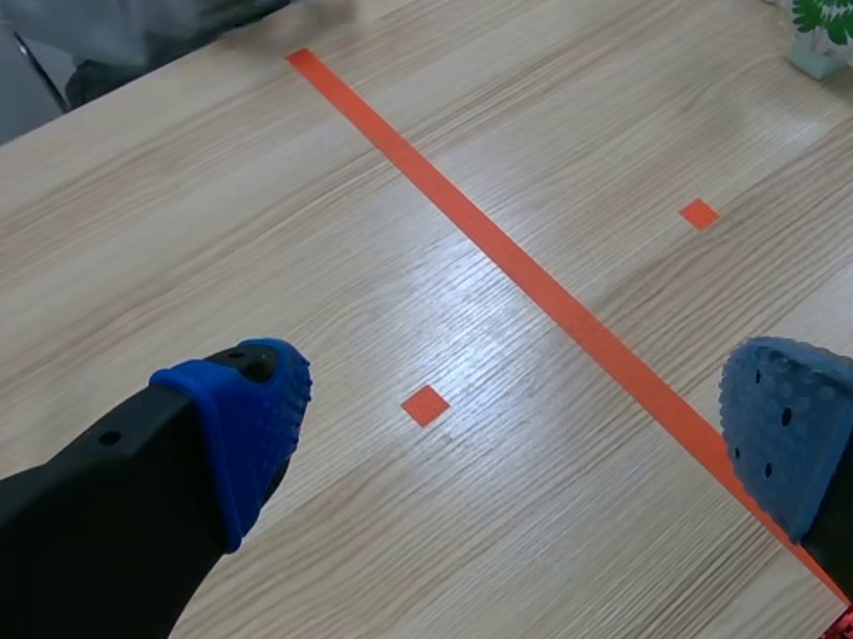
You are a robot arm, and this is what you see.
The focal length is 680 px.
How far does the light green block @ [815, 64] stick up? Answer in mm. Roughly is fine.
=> 17 millimetres
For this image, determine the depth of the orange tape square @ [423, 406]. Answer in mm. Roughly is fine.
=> 379 millimetres
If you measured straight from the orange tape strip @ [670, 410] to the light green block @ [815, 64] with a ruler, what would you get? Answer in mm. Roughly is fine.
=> 305 millimetres
